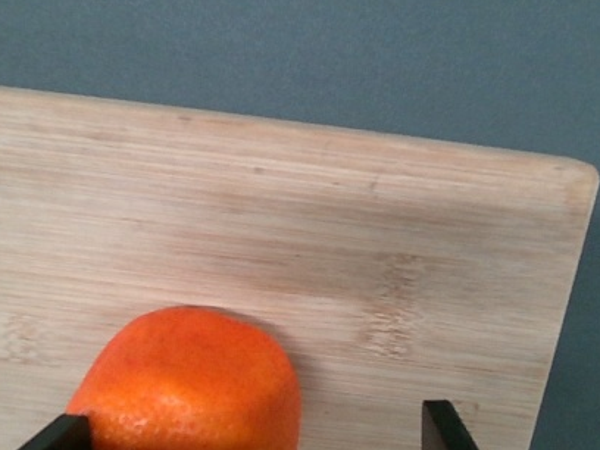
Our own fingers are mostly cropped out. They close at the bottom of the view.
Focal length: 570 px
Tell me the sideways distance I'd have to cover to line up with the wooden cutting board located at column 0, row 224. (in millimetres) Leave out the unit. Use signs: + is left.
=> 85
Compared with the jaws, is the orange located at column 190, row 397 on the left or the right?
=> left
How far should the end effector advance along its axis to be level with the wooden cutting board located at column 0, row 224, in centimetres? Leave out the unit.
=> 2.5
